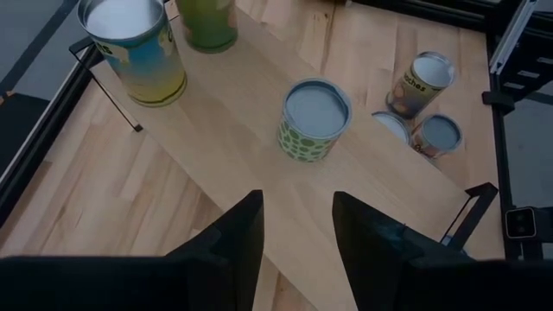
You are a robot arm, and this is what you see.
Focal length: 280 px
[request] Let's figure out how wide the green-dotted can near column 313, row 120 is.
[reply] 5.9 centimetres
